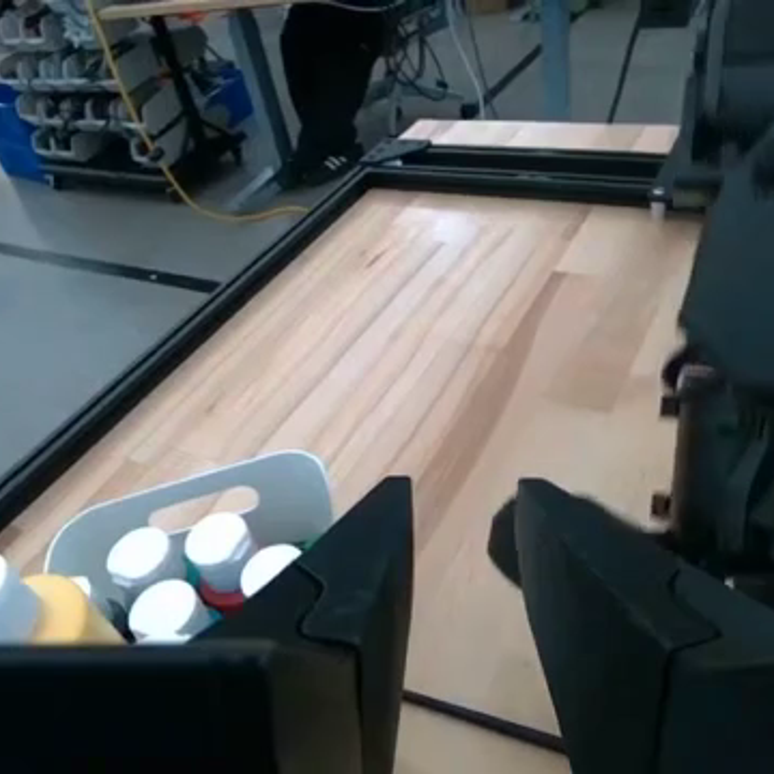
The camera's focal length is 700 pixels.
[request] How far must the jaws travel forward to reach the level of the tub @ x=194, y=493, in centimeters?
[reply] Around 21.8 cm to go.
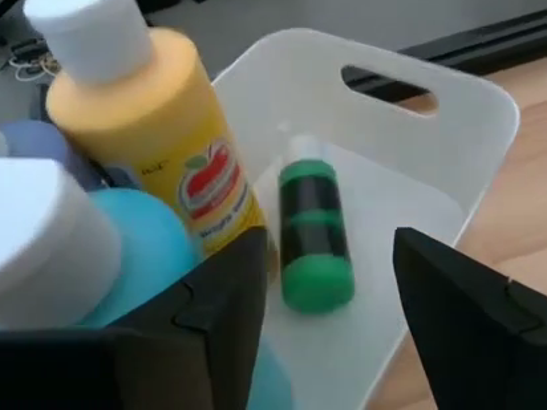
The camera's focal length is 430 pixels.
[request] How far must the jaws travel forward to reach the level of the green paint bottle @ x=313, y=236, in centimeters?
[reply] Around 9.0 cm to go.
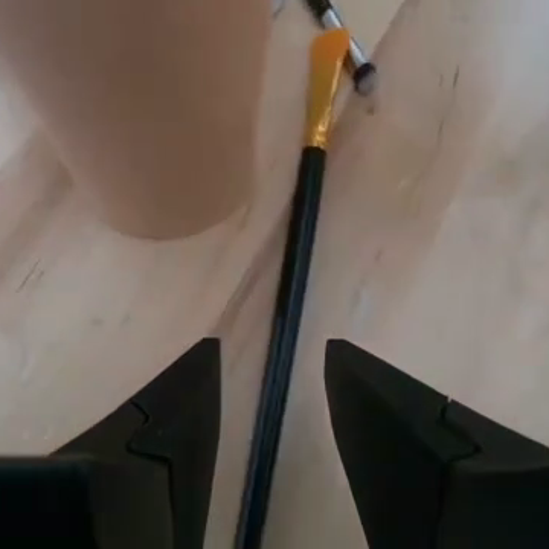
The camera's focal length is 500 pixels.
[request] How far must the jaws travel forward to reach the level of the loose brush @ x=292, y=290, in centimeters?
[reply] Around 3.5 cm to go.
